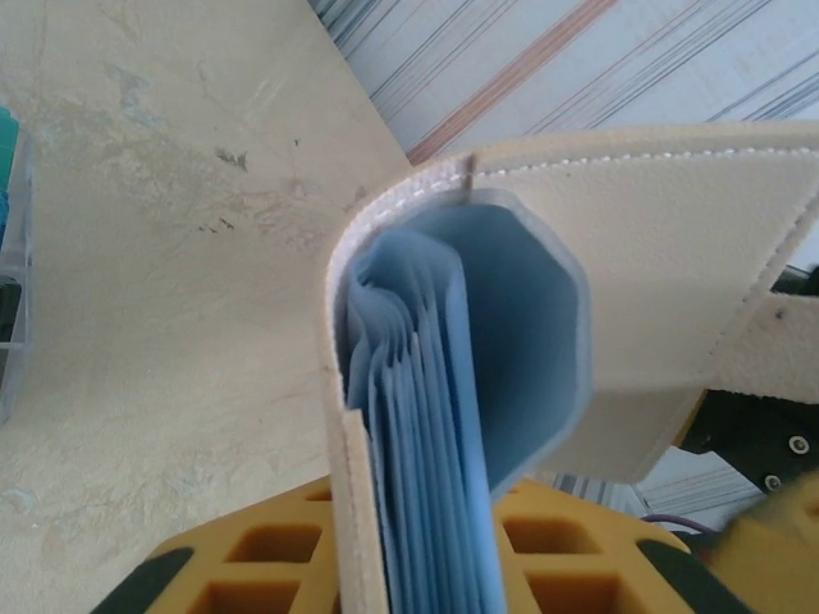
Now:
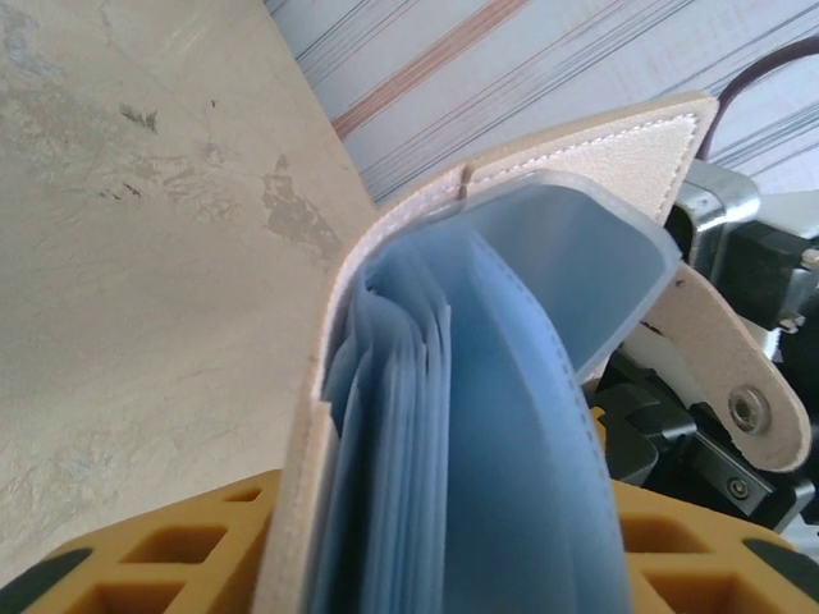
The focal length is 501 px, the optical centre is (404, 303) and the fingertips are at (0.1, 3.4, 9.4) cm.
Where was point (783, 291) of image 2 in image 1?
out of view
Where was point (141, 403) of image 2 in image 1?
[238, 425]
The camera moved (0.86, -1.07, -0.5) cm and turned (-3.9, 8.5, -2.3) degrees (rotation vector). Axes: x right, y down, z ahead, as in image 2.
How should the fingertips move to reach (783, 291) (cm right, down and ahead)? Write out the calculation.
Match in image 1: out of view, so can't triangulate
Depth ≈ 11.7 cm
Right of the camera ≈ 9.0 cm
Down from the camera ≈ -0.3 cm
From the fingertips = (right, down, depth) - fingertips = (9.0, -0.3, 11.7) - (0.1, 3.4, 9.4) = (8.9, -3.7, 2.3) cm
Would the fingertips close on that exact spot? no
